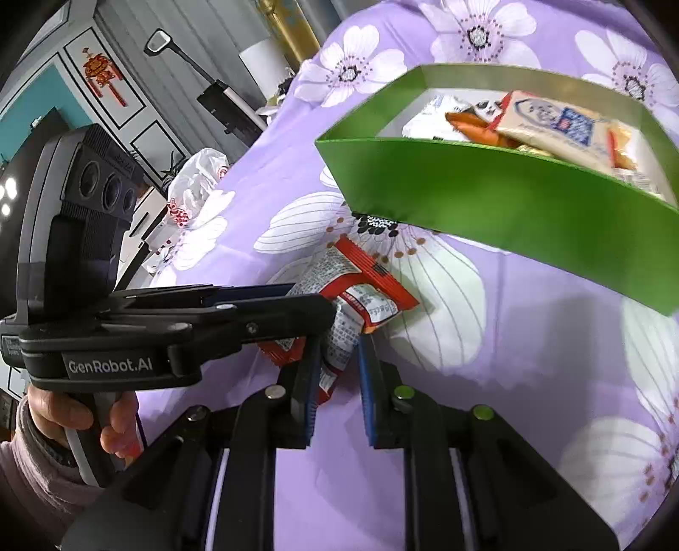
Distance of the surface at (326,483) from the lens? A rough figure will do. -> 10 cm
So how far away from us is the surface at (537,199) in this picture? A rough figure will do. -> 9 cm
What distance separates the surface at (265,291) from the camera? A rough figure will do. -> 15 cm
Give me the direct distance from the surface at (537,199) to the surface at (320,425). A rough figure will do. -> 16 cm
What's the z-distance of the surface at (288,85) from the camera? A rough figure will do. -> 54 cm
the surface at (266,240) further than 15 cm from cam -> yes
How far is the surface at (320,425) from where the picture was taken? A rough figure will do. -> 12 cm
